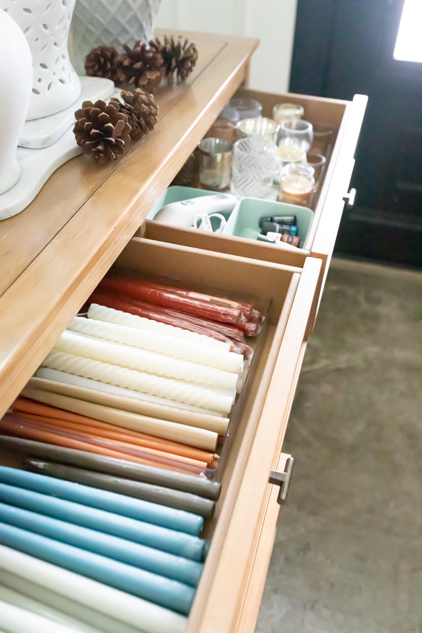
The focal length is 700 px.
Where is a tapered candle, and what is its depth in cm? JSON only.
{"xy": [104, 428], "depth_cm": 78.1}
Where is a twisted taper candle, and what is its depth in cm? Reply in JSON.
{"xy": [138, 381], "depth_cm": 80.6}
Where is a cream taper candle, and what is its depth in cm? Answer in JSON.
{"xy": [130, 419], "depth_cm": 77.8}
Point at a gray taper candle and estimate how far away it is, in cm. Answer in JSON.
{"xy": [126, 488], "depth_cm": 72.8}
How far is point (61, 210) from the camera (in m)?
0.766
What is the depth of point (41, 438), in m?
0.773
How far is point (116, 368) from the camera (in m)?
0.815
